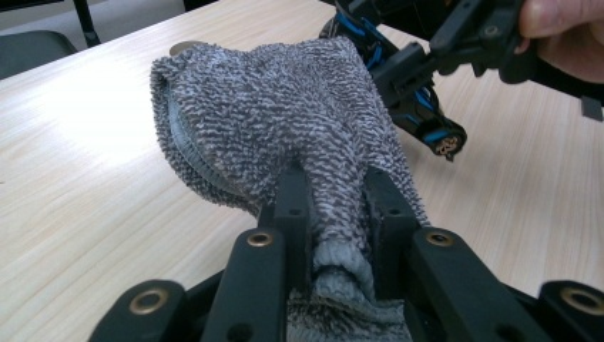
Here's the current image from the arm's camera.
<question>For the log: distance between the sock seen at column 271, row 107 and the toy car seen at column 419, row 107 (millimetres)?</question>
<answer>140 mm</answer>
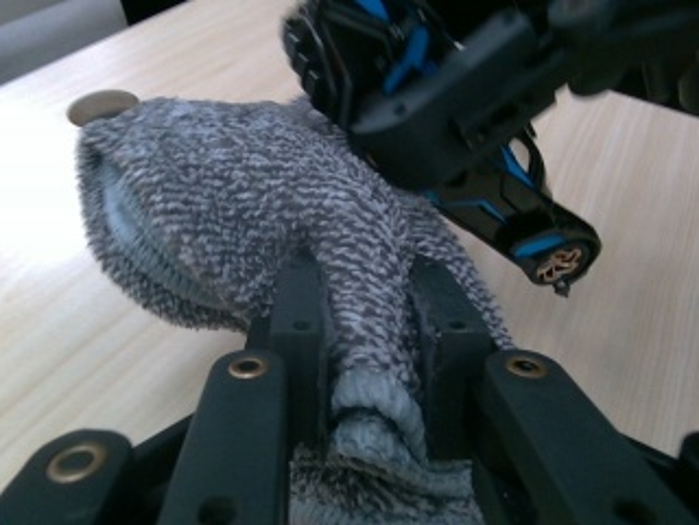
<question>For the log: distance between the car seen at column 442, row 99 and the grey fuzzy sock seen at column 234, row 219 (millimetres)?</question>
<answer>51 mm</answer>
